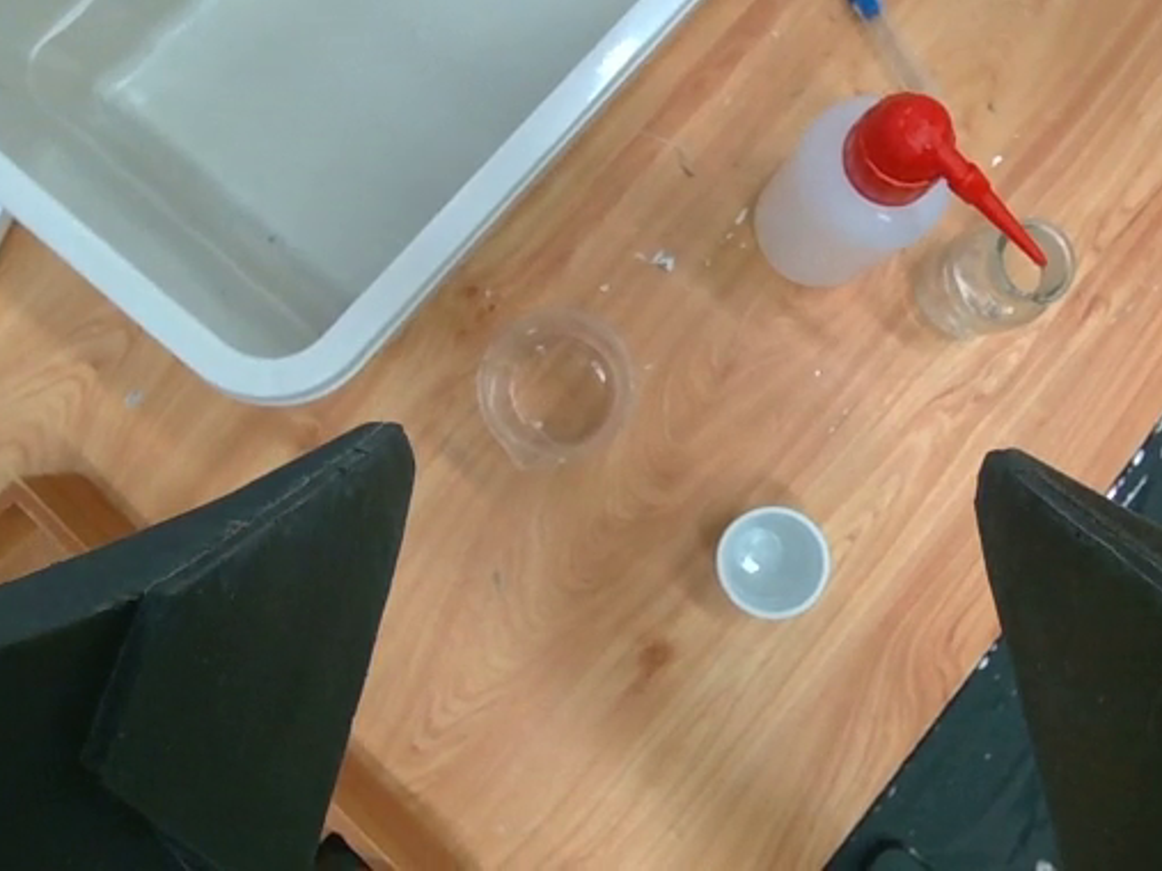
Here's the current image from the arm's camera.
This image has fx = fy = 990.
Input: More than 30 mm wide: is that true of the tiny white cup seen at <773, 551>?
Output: yep
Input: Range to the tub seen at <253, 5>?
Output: 43.2 cm or so.
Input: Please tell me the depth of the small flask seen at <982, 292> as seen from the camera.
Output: 40.5 cm or so.
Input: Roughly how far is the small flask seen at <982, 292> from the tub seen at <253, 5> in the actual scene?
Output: About 33.8 cm apart.
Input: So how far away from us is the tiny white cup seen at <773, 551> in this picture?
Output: The camera is 41.3 cm from the tiny white cup seen at <773, 551>.
